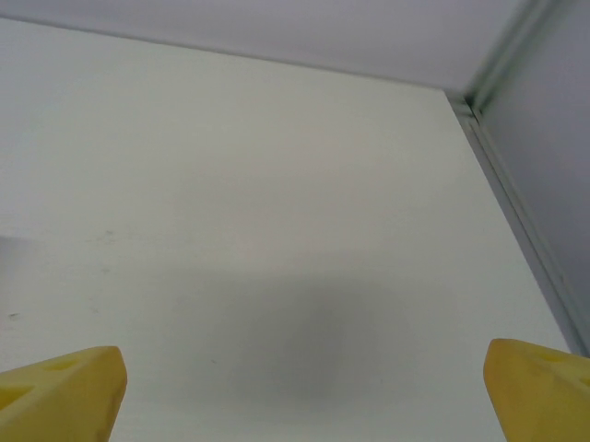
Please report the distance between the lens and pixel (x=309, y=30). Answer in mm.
408
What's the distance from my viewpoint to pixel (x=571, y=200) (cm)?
34.6
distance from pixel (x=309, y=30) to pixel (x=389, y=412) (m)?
0.386
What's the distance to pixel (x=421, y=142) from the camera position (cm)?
38.9
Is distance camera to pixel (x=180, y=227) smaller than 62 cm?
yes
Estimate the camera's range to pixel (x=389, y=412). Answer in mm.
218
